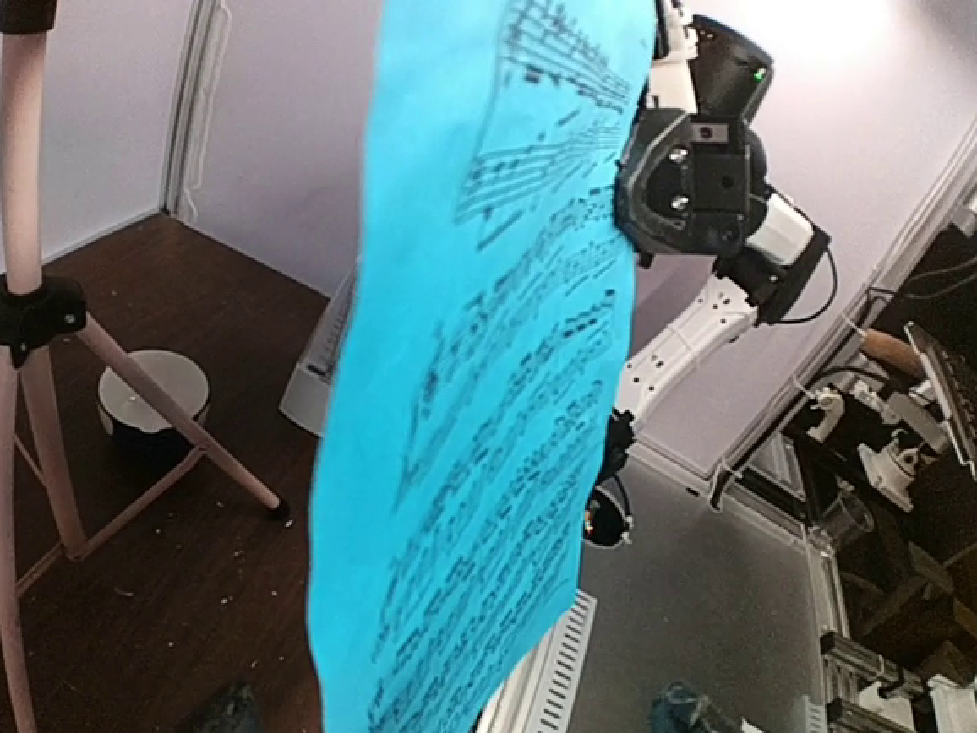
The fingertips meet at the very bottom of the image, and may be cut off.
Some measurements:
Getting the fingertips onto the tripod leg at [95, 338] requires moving 198 mm to the left, 18 mm up and 199 mm forward.
